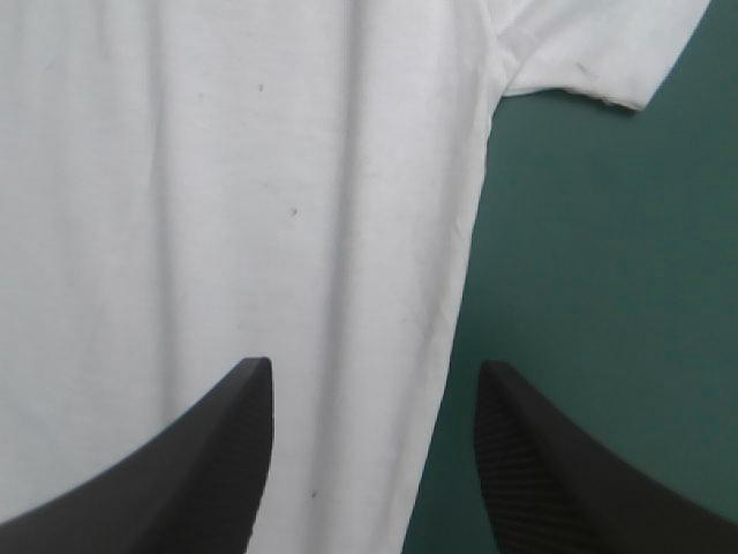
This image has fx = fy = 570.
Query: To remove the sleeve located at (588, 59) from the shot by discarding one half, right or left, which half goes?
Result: Right
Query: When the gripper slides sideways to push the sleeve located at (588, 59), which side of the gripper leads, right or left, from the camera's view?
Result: Right
